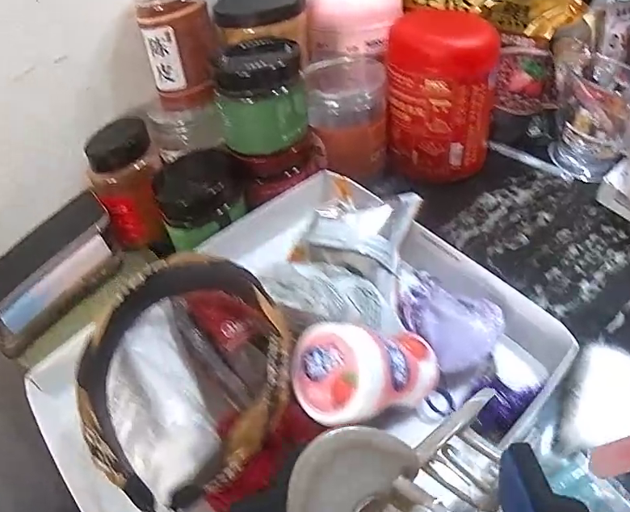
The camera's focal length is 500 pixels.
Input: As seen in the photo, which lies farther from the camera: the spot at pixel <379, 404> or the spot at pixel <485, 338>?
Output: spot at pixel <485, 338>
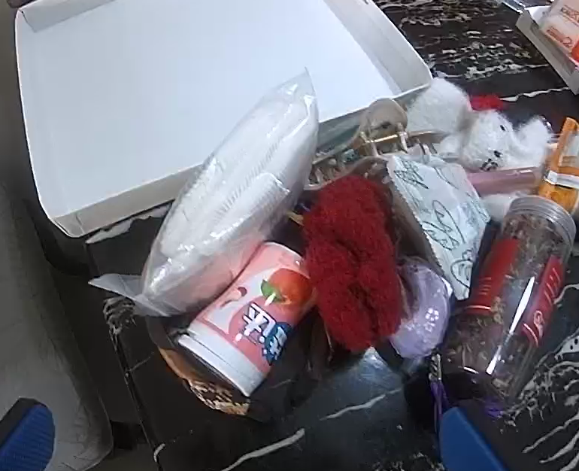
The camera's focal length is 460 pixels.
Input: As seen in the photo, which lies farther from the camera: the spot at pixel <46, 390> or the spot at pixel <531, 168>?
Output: spot at pixel <46, 390>
